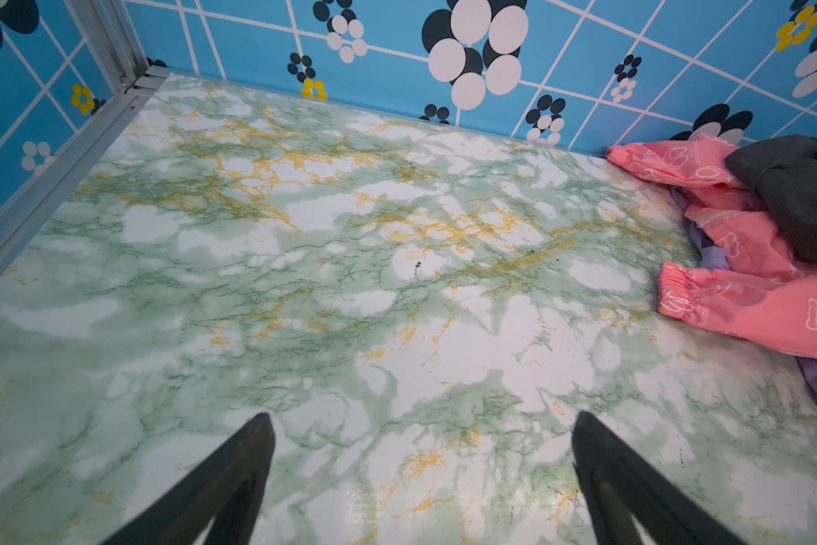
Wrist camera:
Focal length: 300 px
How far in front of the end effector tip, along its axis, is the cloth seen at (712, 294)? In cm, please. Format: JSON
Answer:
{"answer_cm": 22.5}
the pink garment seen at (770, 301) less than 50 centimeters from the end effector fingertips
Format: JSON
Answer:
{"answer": true}
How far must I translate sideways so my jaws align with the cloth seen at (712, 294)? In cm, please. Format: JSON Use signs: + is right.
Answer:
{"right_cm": 33.6}
